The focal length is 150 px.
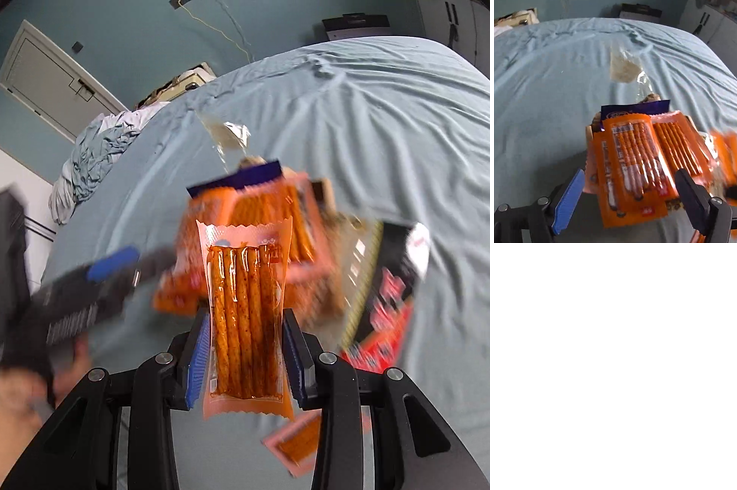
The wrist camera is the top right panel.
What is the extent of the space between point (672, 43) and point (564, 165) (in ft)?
2.087

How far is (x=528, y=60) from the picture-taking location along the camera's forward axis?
1.297 feet

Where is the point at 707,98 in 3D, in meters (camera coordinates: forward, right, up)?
(0.406, 0.282, 0.074)

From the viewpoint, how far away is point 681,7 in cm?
124.7

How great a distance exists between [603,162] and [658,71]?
0.367 metres

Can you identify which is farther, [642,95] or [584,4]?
[584,4]

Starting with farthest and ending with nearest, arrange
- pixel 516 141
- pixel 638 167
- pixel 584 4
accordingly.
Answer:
1. pixel 584 4
2. pixel 516 141
3. pixel 638 167

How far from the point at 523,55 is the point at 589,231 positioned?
1.729ft

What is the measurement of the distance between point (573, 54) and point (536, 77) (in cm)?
13.9

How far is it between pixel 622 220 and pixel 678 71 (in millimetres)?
468

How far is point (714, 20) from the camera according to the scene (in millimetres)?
944

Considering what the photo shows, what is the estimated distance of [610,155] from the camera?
172mm

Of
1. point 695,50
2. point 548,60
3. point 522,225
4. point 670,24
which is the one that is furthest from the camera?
point 670,24

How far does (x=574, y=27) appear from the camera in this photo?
557mm

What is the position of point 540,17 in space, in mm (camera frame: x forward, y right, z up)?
(1090, -759, 1002)

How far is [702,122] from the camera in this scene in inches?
13.74

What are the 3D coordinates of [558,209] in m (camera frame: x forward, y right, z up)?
(0.066, -0.031, -0.045)

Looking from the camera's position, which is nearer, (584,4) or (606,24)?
(606,24)

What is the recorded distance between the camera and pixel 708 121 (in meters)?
0.353

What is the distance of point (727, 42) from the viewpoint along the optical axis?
0.887 meters

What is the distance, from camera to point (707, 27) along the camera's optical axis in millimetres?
1052

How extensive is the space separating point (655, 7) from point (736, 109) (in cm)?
144.3

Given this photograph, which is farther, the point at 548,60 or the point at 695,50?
the point at 695,50
